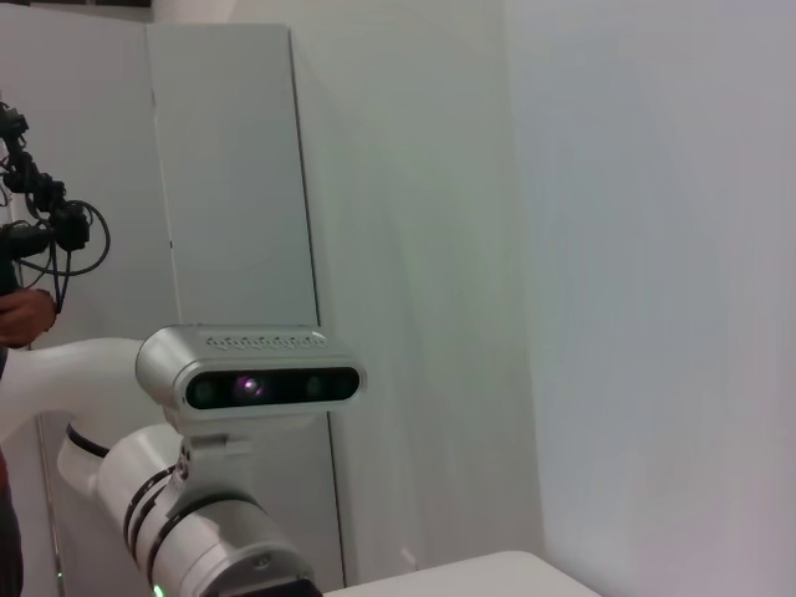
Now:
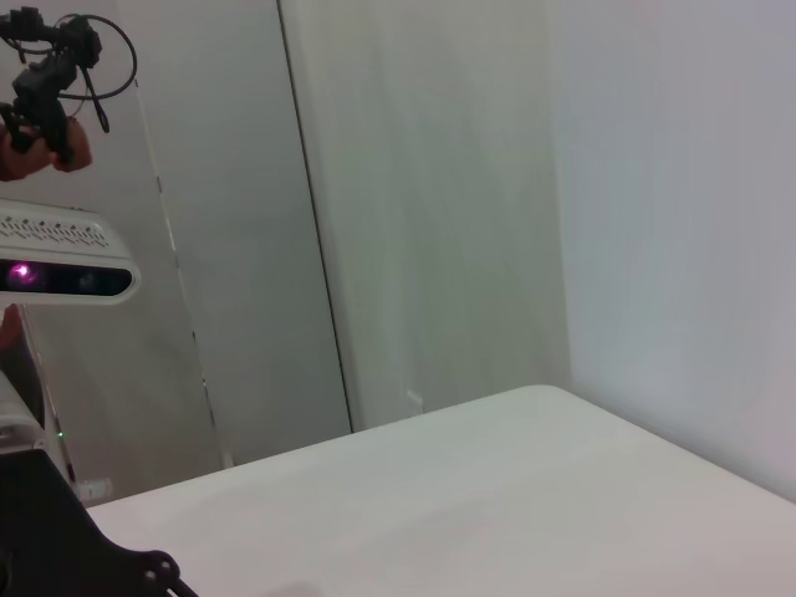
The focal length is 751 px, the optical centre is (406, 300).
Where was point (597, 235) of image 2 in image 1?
[565, 418]
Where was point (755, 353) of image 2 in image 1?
[688, 532]
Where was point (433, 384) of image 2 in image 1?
[427, 544]
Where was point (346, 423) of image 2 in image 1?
[341, 577]
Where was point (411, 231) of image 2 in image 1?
[412, 393]
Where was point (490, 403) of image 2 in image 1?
[471, 565]
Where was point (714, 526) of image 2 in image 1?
out of view
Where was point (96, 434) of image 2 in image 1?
[92, 578]
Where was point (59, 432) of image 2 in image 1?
[57, 573]
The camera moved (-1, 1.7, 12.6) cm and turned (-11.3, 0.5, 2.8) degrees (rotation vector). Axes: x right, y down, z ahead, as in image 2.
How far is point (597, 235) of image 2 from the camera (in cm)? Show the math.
Match in image 1: (565, 418)
Lens distortion: small
Corrected for the turn = (565, 418) rotated by (11.3, -0.5, -2.8) degrees = (558, 261)
Shift in x = 558 − 597 = -39 px
Pixels from centre = 558 − 406 = 152 px
Depth = (focal length × move right − pixels from centre × move ahead) ÷ shift = (751 × (-1) − 152 × 12.6) ÷ (-39) = (-751 − 1915.2) ÷ (-39) = -2666.2 ÷ (-39) = 68.4 cm
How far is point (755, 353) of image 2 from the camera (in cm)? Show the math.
Match in image 1: (688, 532)
Lens distortion: small
Corrected for the turn = (688, 532) rotated by (11.3, -0.5, -2.8) degrees = (677, 364)
Shift in x = 677 − 755 = -78 px
Pixels from centre = 677 − 406 = 271 px
Depth = (focal length × move right − pixels from centre × move ahead) ÷ shift = (751 × (-1) − 271 × 12.6) ÷ (-78) = (-751 − 3414.6) ÷ (-78) = -4165.6 ÷ (-78) = 53.4 cm
